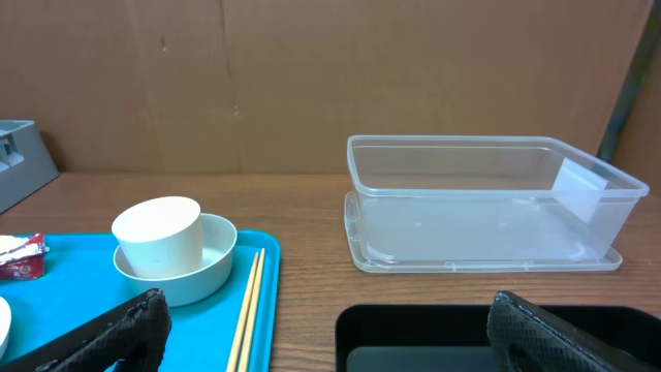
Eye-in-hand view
Horizontal position check: is the small white bowl at pixel x=189, y=287 right or left of the teal tray at pixel x=58, y=301 in the image? Format: JSON
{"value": "right"}
keeping the gripper still, which horizontal direction in the frame should the white cup go to line up with it? Format: JSON
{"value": "right"}
Quick check: if the gripper pushes 380 mm straight ahead, do the fingertips go beyond the white cup? Format: JSON
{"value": true}
If the gripper moves 90 mm straight forward, do its fingertips overshoot the position level with the teal tray at pixel x=58, y=301? Format: JSON
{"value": false}
